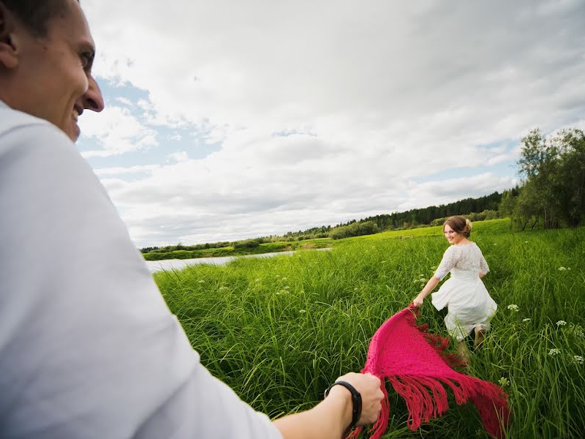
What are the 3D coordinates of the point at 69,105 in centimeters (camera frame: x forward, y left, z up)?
(72, 53, 27)

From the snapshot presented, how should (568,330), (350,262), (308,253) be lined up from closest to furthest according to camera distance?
(568,330) < (350,262) < (308,253)

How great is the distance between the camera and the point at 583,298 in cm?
403

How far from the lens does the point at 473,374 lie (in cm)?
254

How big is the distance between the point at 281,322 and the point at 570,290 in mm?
4289

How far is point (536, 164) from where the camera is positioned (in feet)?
80.1

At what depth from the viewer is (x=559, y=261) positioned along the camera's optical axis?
20.1ft

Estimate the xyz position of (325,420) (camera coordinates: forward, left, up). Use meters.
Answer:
(0.79, -0.09, -0.55)

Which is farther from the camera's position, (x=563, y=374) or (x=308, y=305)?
(x=308, y=305)

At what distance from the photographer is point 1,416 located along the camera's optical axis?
0.36m

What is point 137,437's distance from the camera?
0.41 m

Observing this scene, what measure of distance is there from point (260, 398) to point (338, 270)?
154 inches

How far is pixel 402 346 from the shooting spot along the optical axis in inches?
83.1

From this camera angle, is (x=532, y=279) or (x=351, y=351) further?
(x=532, y=279)

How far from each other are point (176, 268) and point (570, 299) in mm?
7611

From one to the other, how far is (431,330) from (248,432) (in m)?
4.07

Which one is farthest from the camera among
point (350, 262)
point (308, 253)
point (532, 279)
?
point (308, 253)

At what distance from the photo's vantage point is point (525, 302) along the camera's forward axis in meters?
4.21

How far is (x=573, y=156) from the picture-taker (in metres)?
21.4

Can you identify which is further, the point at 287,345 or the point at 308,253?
the point at 308,253

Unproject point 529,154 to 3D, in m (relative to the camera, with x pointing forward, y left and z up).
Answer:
(24.70, -20.59, 5.60)

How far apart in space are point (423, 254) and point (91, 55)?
794 cm

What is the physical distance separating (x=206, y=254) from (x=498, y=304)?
28.9 m
